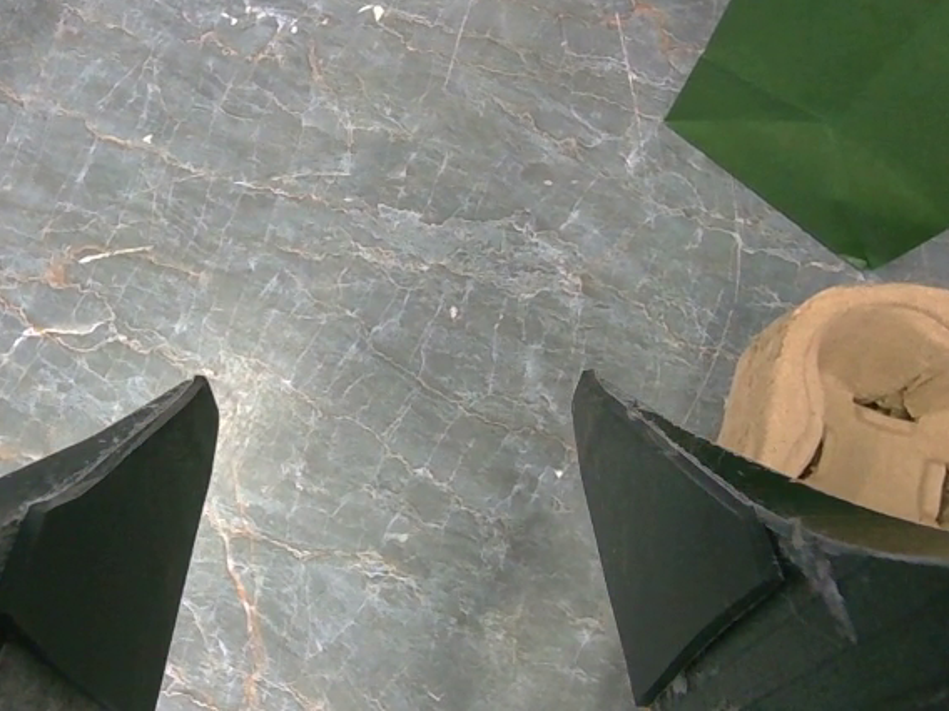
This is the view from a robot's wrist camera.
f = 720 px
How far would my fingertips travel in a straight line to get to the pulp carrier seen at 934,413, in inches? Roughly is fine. 8 inches.
